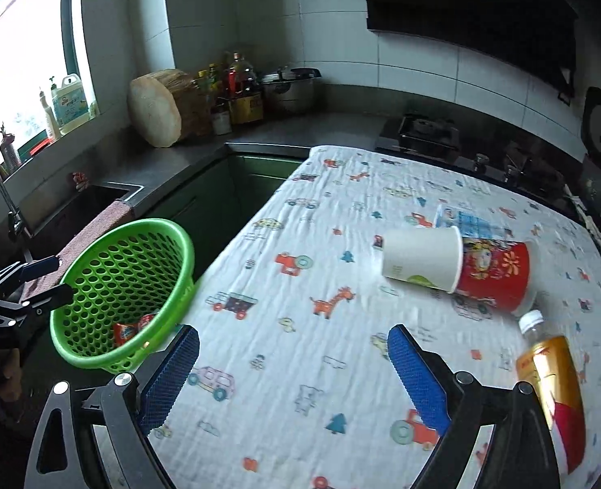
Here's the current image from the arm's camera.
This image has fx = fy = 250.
Of point column 324, row 140 and point column 256, row 450, which is a longer way from the camera? Point column 324, row 140
At what distance from the camera does the gas stove @ column 426, row 137 appear? 0.656 m
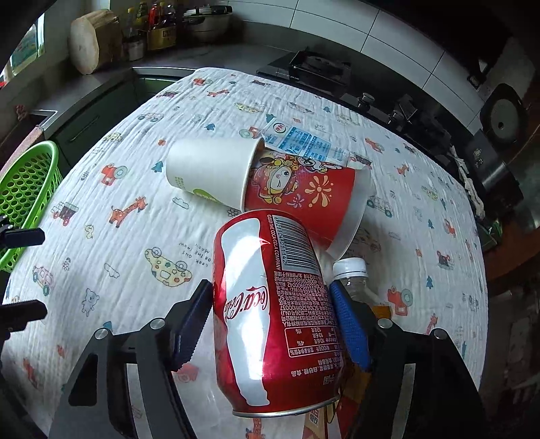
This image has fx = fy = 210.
Of the dented red can @ column 273, row 314 and the white cup @ column 211, row 172, which is a longer way from the camera? The white cup
At what distance from the camera does point column 223, row 77 appear? 0.368 m
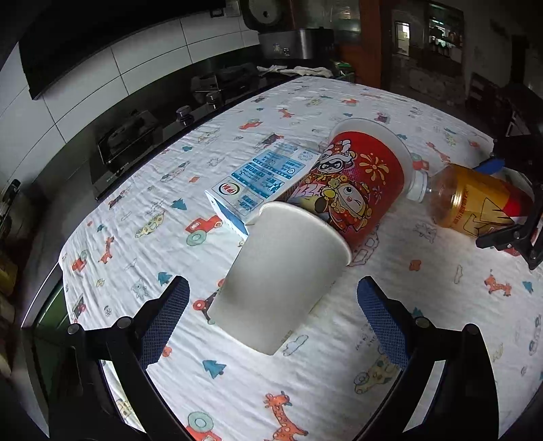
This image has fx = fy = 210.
Of point column 413, row 301 and the white cup @ column 282, row 275, which is a longer way from the camera? Point column 413, row 301
At what distance from the camera does point column 187, row 324 appear? 0.153 m
